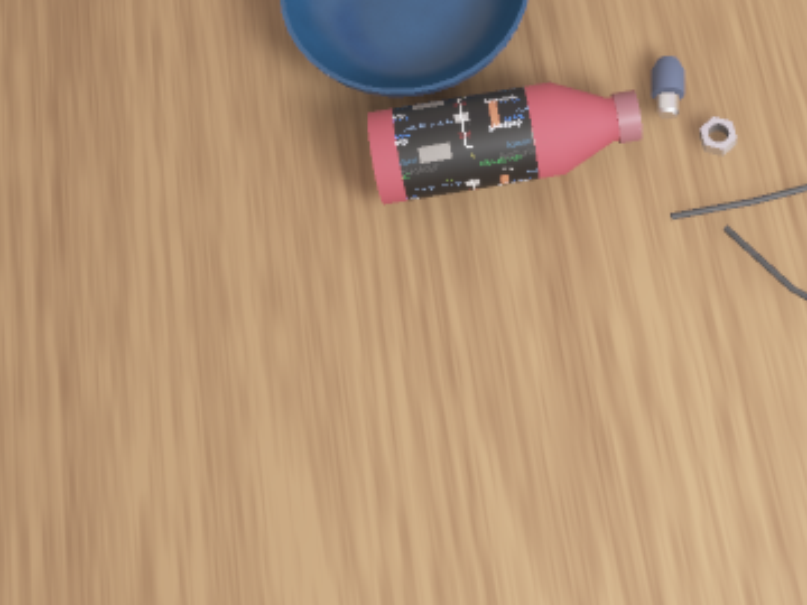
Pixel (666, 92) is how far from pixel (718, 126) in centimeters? 4 centimeters
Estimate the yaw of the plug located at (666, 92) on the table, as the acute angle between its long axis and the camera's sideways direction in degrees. 86 deg
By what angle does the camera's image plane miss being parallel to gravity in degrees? 69 deg
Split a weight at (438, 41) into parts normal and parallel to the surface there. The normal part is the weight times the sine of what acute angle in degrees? 89 deg
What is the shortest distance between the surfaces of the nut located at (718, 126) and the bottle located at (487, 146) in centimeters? 4 centimeters
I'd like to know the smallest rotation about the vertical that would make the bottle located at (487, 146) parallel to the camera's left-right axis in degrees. 7 deg
